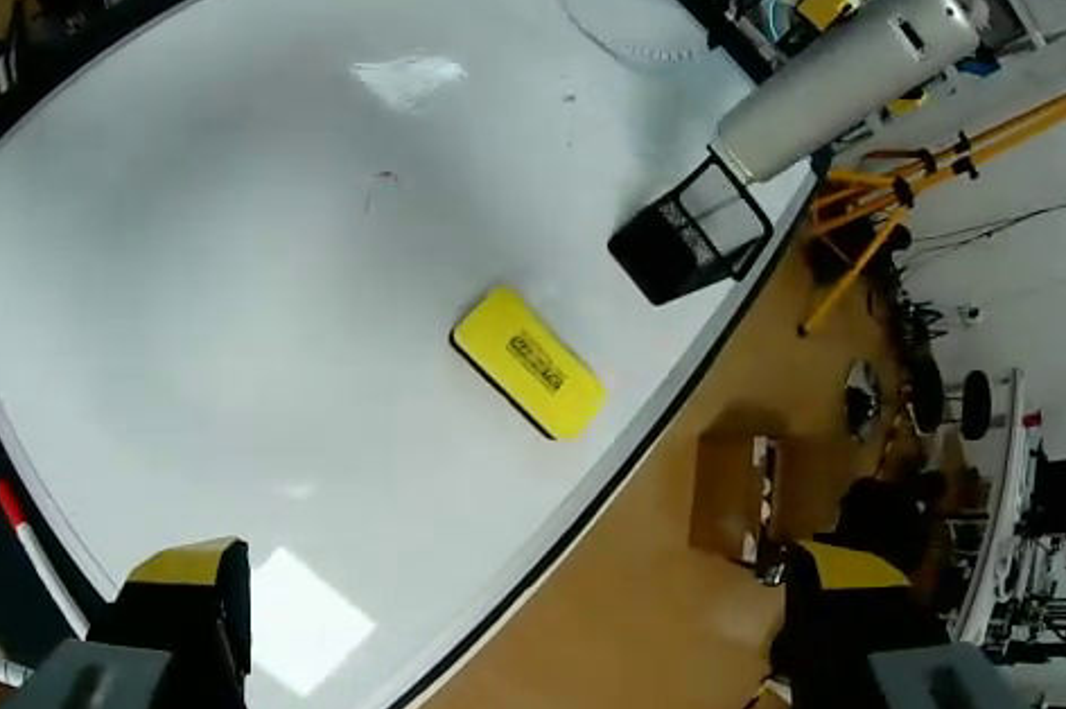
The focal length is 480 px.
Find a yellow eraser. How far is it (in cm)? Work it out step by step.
Location: (502, 339)
Edge pixels: (474, 308), (588, 422)
Size in the image = sqrt((588 - 474)**2 + (422 - 308)**2) = 161 px
Actual size ~ 10.9 cm
Distance = focal length * actual size / size in the image = 480 * 10.9 / 161 = 32.5 cm
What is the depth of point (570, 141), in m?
0.395
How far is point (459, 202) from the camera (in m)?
0.348
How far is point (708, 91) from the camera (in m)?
0.489
